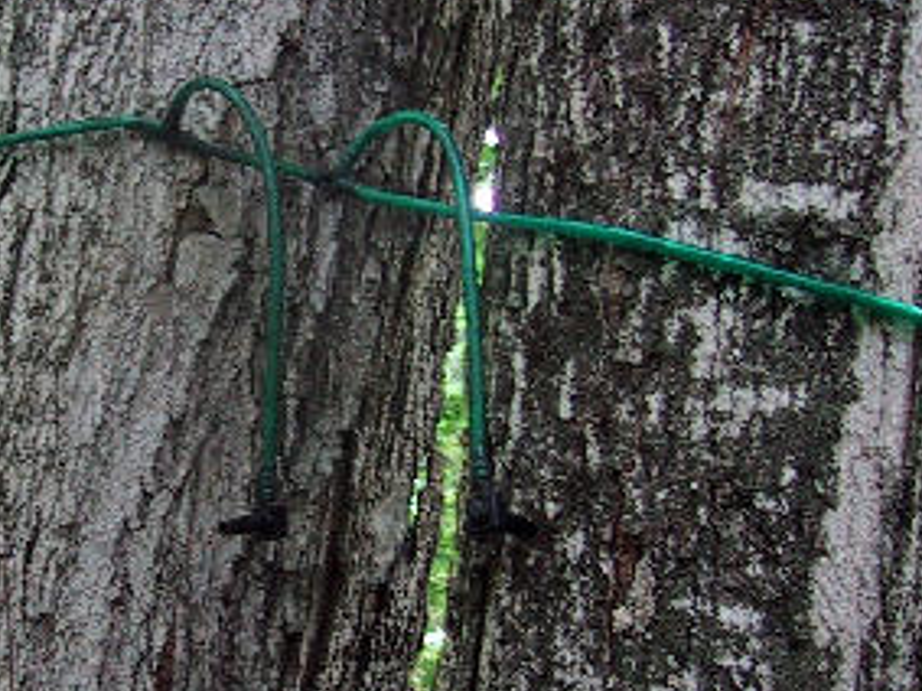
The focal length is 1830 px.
(1) What's the biggest dimension of the green plastic tubing loop at column 272, row 301? Answer in meters.
Solution: 0.30 meters
(2) Looking at this photo, what's the depth of the green plastic tubing loop at column 272, row 301? Answer in meters.
Solution: 1.23 meters
